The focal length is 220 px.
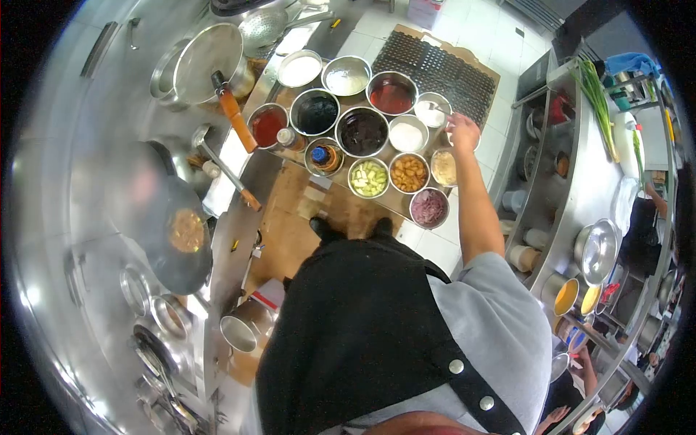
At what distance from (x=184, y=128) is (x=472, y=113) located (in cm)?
174.9

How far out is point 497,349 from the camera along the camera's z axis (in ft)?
0.484

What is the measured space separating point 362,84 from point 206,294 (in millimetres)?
1053

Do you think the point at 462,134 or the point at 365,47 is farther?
the point at 365,47

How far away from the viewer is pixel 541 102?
2.812 ft

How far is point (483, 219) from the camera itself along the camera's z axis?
0.396 metres

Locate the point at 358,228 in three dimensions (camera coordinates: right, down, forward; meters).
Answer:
(0.047, 0.057, 1.466)

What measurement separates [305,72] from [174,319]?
1.384 metres

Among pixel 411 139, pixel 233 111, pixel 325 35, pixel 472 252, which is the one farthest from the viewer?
pixel 325 35

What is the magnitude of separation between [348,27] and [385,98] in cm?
73.6

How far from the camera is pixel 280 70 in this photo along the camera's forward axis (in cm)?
61.7

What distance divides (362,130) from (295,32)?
50.3cm

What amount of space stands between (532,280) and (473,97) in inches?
51.89

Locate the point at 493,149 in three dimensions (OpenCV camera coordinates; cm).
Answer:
(106.2, -52.2, 136.8)

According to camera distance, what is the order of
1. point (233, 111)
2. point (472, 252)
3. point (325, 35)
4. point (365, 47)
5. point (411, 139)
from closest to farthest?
point (472, 252) < point (233, 111) < point (411, 139) < point (325, 35) < point (365, 47)

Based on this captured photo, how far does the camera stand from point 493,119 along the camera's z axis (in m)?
1.322

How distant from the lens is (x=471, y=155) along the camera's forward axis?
46.0 cm

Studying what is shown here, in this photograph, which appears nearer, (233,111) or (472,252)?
(472,252)

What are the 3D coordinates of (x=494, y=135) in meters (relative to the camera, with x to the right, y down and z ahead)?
(1.078, -0.633, 1.354)

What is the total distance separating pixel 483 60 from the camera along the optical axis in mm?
1277

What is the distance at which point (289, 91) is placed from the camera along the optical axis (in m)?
0.715

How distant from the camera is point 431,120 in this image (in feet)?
2.054

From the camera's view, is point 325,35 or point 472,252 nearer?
point 472,252
